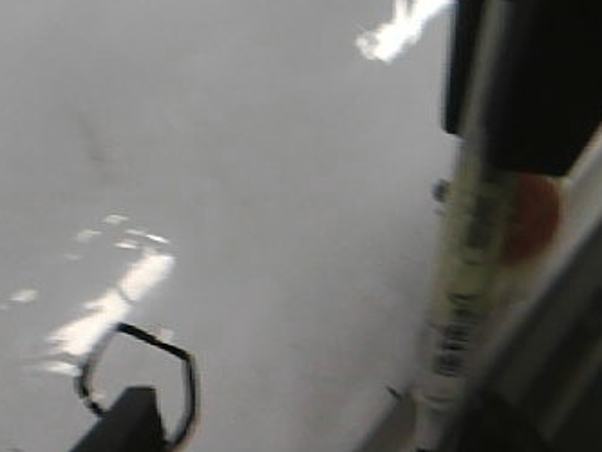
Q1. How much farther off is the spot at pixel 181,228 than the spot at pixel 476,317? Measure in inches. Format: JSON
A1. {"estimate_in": 3.4}

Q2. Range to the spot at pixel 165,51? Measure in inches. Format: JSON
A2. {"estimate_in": 12.4}

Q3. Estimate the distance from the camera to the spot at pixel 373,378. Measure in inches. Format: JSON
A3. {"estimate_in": 12.1}

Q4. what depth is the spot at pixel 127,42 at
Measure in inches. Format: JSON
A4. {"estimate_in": 12.3}

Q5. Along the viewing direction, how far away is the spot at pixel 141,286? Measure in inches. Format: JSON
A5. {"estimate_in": 11.4}

